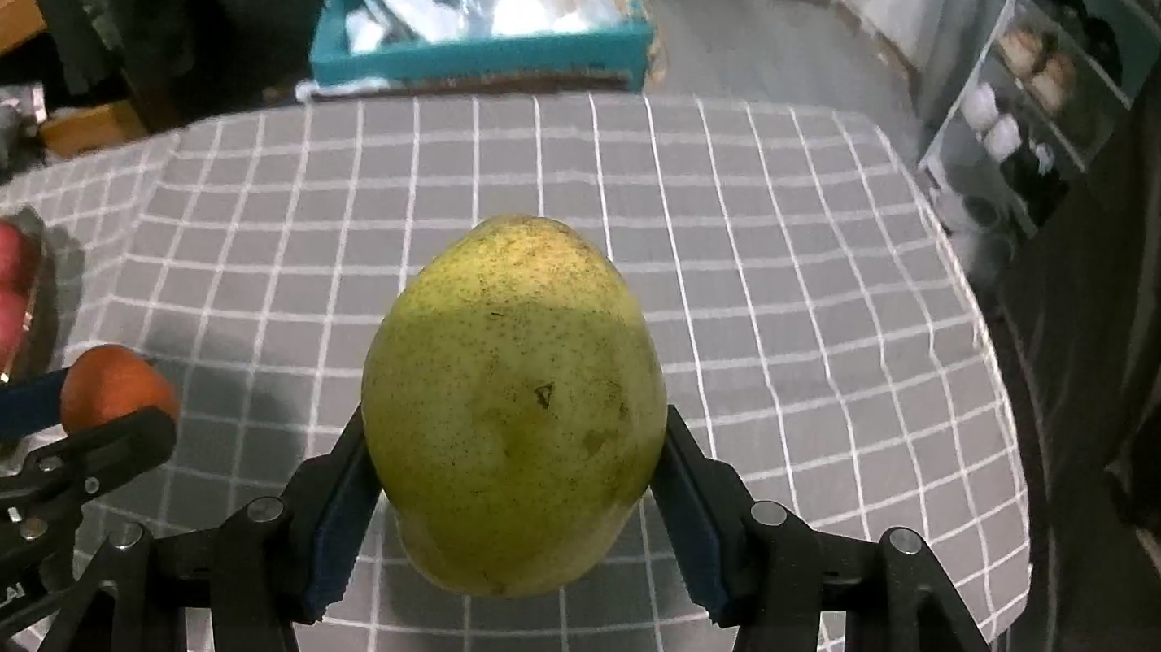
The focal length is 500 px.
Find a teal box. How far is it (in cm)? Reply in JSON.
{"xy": [620, 49], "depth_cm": 45.5}
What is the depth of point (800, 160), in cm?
31.5
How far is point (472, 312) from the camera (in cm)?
8.4
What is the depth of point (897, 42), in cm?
110.6
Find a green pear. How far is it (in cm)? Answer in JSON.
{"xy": [512, 387], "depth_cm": 7.6}
